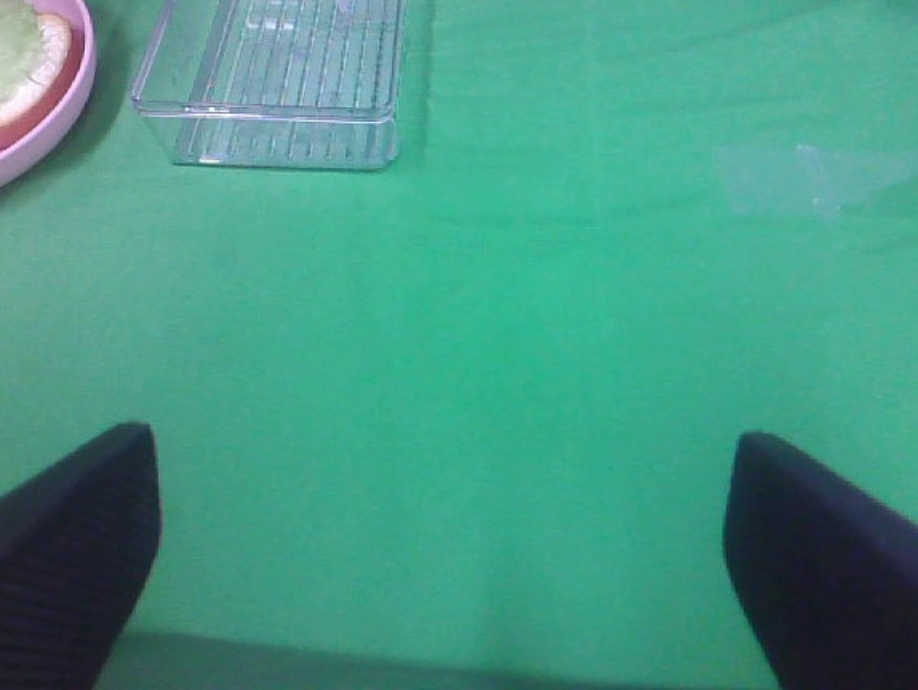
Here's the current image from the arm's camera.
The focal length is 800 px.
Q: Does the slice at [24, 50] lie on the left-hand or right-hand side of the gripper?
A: Left.
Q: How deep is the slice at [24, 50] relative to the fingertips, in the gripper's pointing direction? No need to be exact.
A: 36 cm.
